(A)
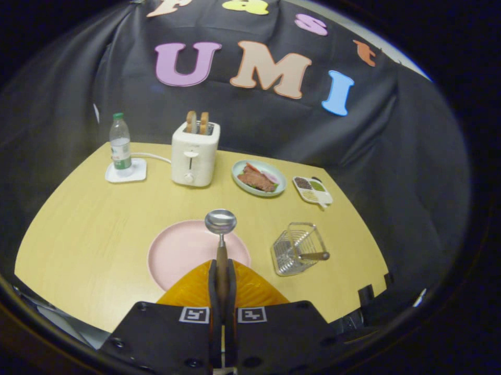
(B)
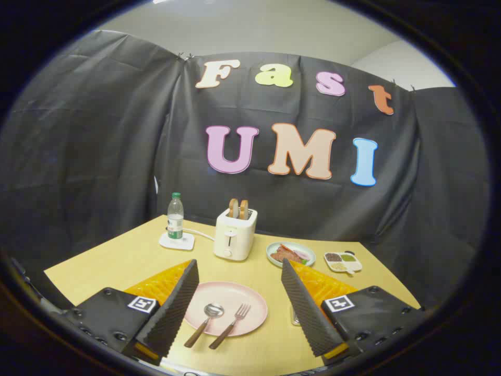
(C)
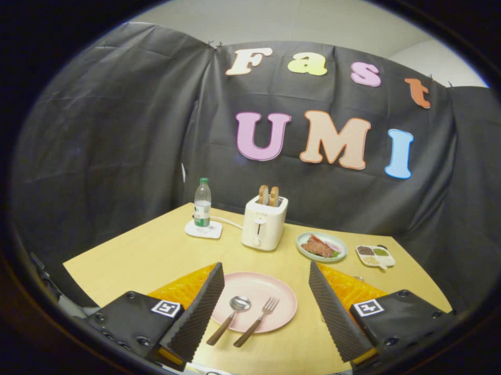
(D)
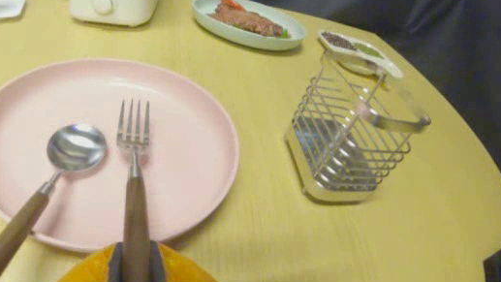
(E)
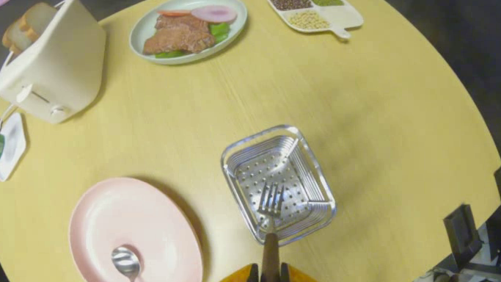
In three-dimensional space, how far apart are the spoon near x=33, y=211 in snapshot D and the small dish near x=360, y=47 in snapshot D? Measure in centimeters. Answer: 67.6 cm
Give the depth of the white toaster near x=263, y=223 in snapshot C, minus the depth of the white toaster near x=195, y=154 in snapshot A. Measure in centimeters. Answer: 10.8 cm
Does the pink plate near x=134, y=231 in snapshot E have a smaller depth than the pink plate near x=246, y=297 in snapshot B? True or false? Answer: True
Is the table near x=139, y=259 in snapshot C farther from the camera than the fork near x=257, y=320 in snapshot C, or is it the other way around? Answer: The table
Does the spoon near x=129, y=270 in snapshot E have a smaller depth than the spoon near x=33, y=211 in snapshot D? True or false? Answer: False
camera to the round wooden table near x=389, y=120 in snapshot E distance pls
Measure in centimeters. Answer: 32.2 cm
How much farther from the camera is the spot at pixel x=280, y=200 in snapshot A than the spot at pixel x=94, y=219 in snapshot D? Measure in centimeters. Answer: 38.8 cm
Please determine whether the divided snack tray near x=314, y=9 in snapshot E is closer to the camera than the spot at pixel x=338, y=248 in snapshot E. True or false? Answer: False
